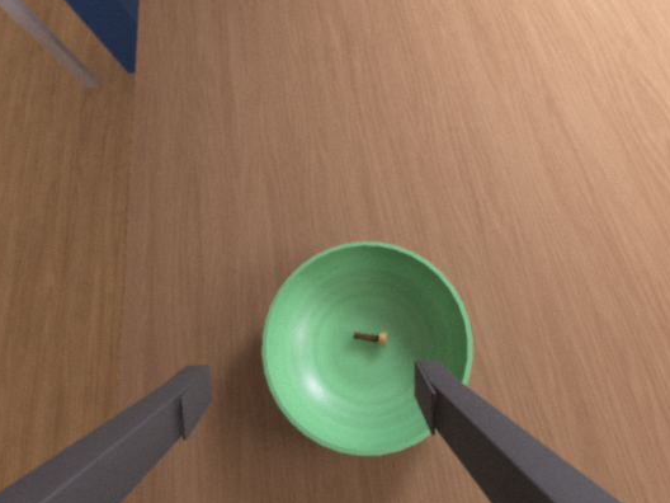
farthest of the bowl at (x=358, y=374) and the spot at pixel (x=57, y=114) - the spot at pixel (x=57, y=114)
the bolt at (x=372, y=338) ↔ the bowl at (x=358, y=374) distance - 0.029 m
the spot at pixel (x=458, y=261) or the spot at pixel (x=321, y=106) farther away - the spot at pixel (x=321, y=106)
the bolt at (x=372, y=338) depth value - 0.289 m
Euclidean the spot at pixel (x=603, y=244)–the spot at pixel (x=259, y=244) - 0.275 m
